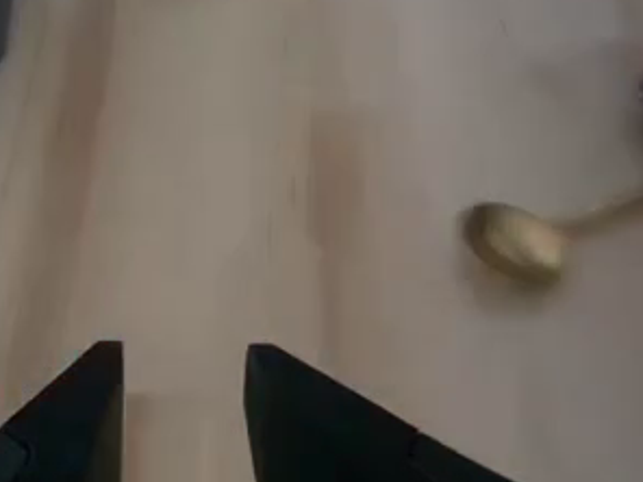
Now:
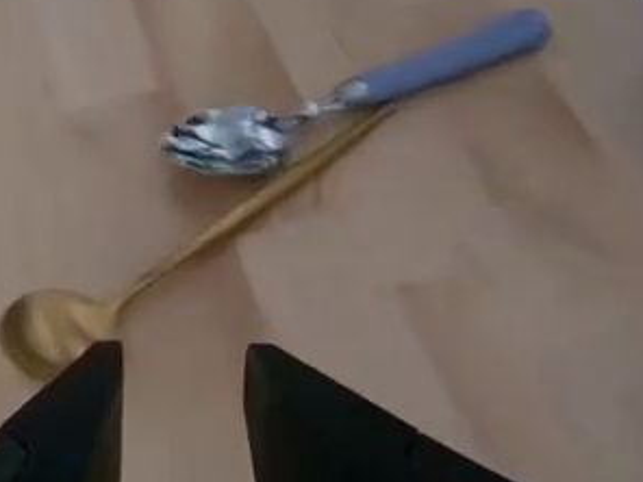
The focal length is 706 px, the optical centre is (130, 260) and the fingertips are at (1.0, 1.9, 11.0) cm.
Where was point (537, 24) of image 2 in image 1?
out of view
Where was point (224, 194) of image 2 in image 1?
out of view
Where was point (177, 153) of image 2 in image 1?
out of view
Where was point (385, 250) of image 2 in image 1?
out of view
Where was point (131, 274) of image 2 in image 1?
[587, 203]
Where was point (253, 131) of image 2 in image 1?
out of view
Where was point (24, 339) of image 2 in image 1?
[486, 238]
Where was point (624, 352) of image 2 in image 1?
out of view
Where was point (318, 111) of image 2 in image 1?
out of view
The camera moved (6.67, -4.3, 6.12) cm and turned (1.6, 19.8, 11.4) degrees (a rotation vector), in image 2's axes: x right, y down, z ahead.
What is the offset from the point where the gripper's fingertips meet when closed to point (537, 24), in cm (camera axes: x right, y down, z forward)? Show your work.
Match in image 1: out of view, so can't triangulate
Depth ≈ 28.1 cm
Right of the camera ≈ 16.4 cm
Down from the camera ≈ -9.5 cm
Offset = (right, down, depth) − fingertips = (16.4, -9.5, 28.1) − (1.0, 1.9, 11.0) = (15.4, -11.4, 17.1) cm
Between the fingers? no
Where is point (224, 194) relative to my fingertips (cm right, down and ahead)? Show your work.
Match in image 1: out of view, so can't triangulate
Depth ≈ 26.6 cm
Right of the camera = (x − centre x) × depth ÷ focal length = (224 − 130) × 26.6 ÷ 706 = 3.5 cm
Down from the camera = (y − centre y) × depth ÷ focal length = (194 − 260) × 26.6 ÷ 706 = -2.5 cm
Offset = (right, down, depth) − fingertips = (3.5, -2.5, 26.6) − (1.0, 1.9, 11.0) = (2.5, -4.4, 15.6) cm
Between the fingers? no
